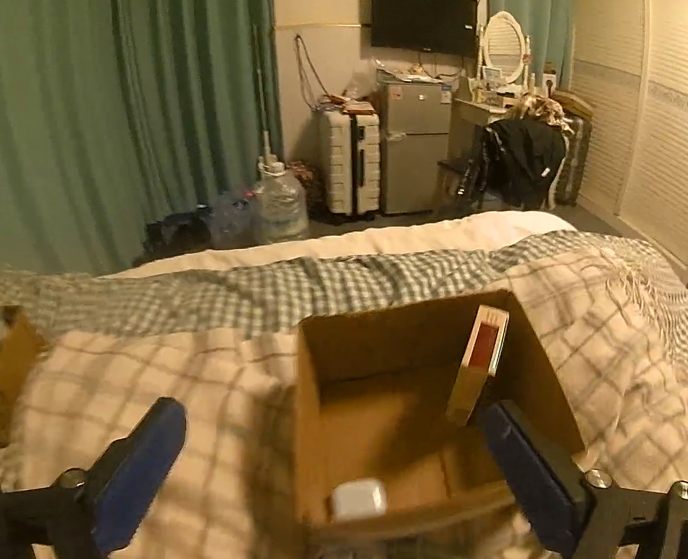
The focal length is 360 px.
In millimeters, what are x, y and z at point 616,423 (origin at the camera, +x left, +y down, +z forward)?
(-286, 144, 278)

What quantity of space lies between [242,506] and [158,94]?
2238mm

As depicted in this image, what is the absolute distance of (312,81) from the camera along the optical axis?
1947 mm

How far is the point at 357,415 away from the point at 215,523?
18.4cm

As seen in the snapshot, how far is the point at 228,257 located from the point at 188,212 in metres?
1.667

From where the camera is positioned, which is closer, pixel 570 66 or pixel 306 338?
pixel 306 338

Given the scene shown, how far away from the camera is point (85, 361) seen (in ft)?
1.065

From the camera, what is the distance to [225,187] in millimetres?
2181

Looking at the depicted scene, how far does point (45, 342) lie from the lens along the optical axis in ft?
1.434

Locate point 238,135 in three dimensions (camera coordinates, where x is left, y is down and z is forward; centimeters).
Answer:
(64.3, -89.7, 206.5)

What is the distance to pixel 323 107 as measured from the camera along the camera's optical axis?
74.18 inches

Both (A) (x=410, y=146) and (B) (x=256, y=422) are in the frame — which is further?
(A) (x=410, y=146)

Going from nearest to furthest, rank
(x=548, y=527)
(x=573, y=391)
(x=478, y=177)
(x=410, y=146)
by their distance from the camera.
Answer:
(x=548, y=527)
(x=573, y=391)
(x=478, y=177)
(x=410, y=146)

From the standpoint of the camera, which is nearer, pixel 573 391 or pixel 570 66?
pixel 573 391

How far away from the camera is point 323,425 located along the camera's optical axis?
35.3 cm

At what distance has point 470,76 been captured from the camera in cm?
204.2

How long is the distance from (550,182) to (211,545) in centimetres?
156.1

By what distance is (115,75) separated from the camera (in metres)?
1.523

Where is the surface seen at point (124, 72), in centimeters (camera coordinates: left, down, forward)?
(123.3, -120.3, 155.4)

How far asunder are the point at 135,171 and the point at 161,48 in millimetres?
766

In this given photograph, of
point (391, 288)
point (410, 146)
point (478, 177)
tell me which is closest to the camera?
point (391, 288)

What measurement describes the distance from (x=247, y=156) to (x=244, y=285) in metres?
1.883

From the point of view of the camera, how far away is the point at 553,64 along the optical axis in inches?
81.19
